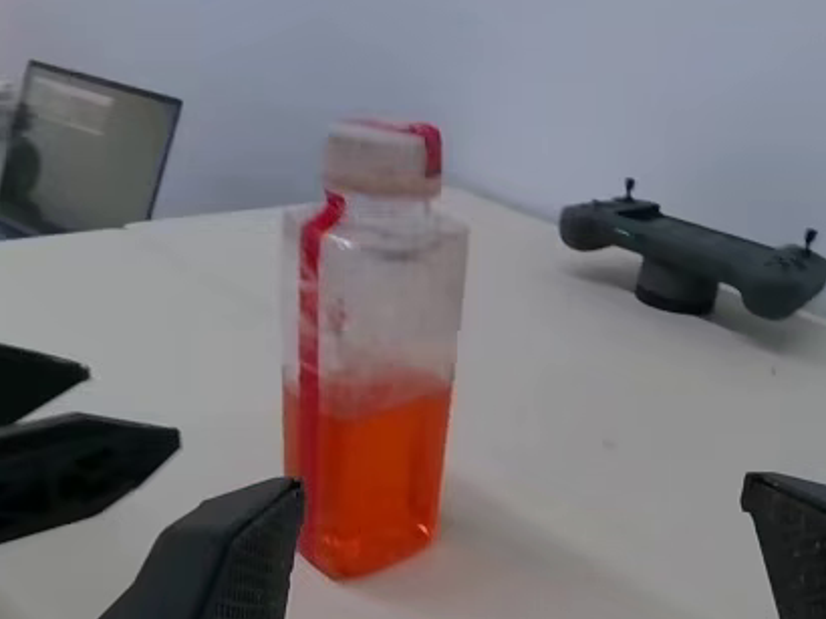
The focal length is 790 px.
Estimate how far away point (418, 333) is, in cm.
28.4
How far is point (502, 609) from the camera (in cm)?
29.8
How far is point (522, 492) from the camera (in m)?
0.371
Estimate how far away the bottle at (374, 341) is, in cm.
28.8
